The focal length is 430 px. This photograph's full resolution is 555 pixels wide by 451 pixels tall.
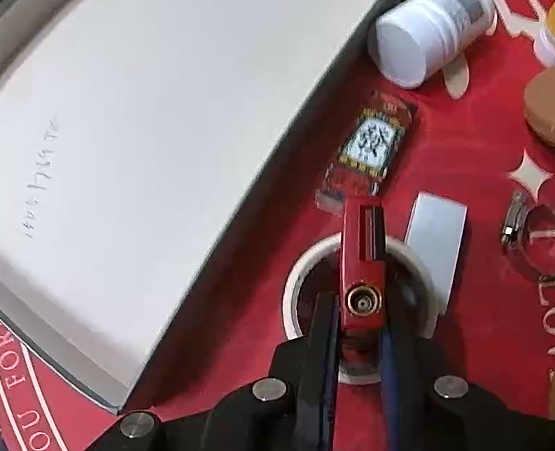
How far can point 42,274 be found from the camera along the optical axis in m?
0.178

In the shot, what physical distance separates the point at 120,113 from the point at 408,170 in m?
0.146

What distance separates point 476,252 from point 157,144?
0.510ft

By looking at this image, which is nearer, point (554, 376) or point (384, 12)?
point (554, 376)

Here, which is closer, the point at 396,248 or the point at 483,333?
the point at 396,248

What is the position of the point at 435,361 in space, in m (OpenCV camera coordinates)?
(0.033, 0.030, 0.085)

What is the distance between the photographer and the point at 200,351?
168 mm

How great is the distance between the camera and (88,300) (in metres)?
0.174

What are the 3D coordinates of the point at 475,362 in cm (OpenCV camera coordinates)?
(8.1, 5.9, 16.1)

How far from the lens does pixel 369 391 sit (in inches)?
6.30

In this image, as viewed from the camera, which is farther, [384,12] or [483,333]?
[384,12]

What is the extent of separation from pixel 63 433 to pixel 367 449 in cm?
13.0

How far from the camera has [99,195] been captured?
0.623 feet

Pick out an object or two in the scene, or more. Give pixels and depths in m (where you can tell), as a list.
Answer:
- cream tape ring (423, 286)
- large open box (158, 56): 0.217 m
- small tile box (371, 146): 0.186 m
- tipped white bottle (429, 26): 0.179 m
- red lighter (362, 257): 0.096 m

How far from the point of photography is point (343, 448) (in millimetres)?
153

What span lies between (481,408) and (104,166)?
18.5cm

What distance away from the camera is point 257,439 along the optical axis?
6.9 cm

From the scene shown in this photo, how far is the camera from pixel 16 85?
0.711 ft
